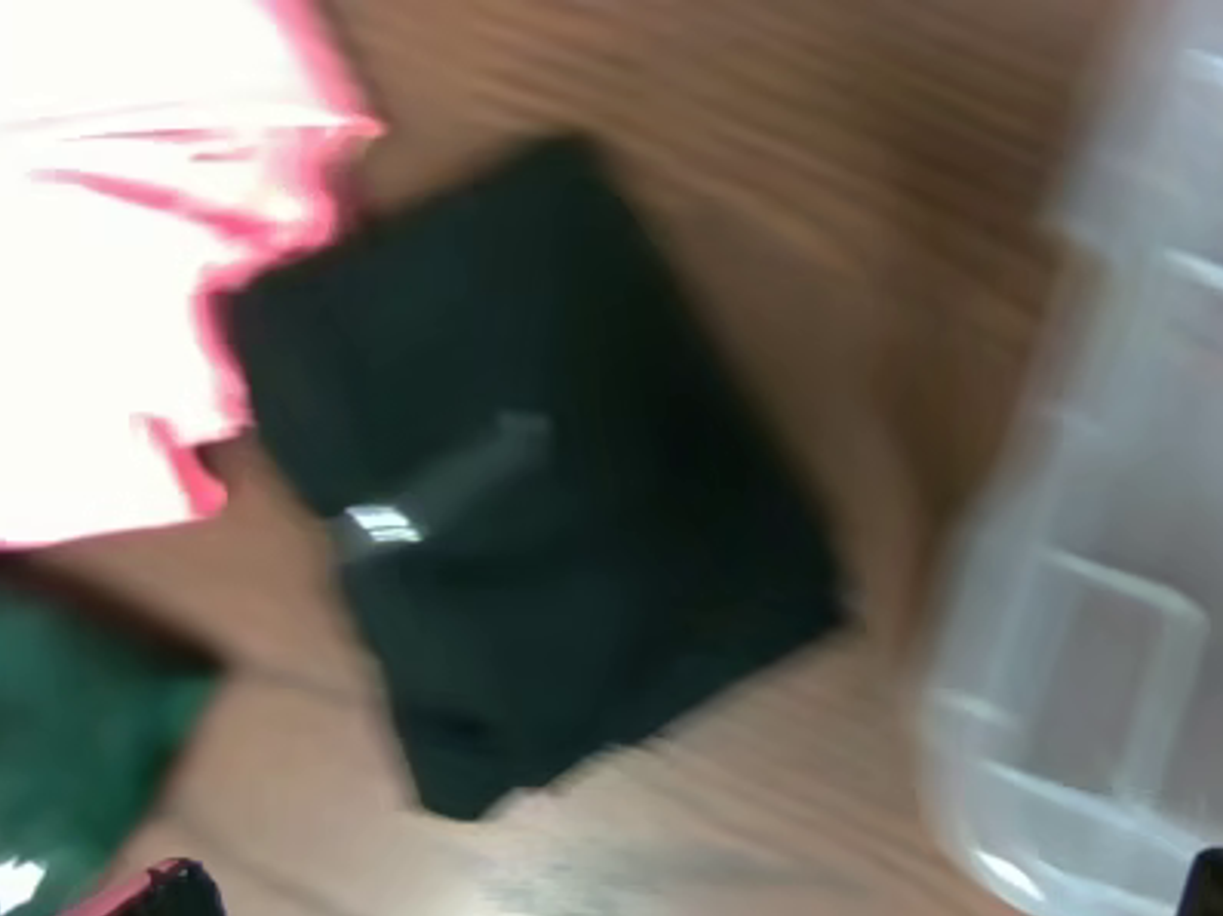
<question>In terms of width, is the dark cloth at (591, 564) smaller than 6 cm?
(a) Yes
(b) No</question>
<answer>b</answer>
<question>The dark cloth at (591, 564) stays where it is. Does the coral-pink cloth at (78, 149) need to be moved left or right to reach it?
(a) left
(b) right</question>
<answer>b</answer>
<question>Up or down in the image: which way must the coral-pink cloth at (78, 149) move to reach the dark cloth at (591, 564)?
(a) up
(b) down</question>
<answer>b</answer>
